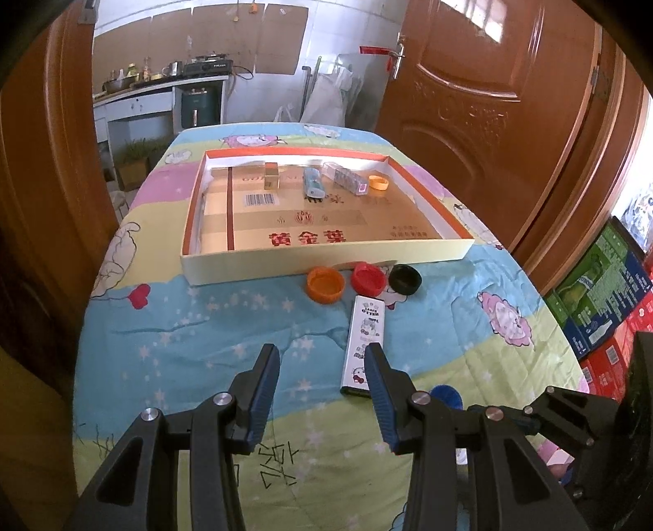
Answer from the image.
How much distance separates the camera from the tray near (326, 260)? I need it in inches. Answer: 8.3 in
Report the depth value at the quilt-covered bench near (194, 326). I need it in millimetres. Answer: 160 mm
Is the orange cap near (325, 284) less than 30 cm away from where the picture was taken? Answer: yep
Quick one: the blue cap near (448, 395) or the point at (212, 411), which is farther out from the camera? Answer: the blue cap near (448, 395)
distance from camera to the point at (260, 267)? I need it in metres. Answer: 0.194 m
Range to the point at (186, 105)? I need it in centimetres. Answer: 123.4 cm
